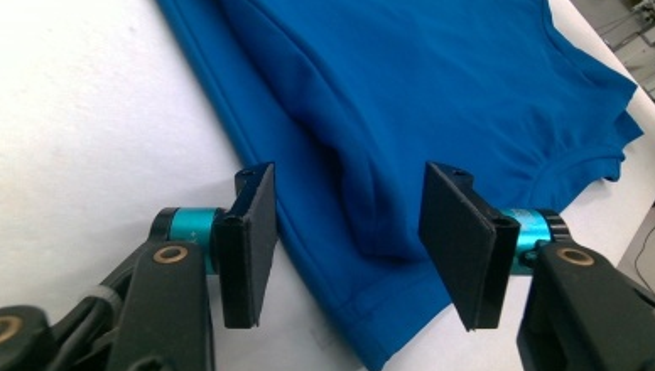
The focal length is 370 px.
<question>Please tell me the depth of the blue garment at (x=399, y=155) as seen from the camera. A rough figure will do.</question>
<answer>0.15 metres</answer>
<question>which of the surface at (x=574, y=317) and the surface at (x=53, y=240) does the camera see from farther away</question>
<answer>The surface at (x=53, y=240)</answer>
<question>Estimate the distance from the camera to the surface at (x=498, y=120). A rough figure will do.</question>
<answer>0.20 metres</answer>
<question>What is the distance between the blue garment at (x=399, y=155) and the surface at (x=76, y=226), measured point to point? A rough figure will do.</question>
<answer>0.11 metres</answer>
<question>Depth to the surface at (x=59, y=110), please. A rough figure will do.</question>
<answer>0.09 metres</answer>
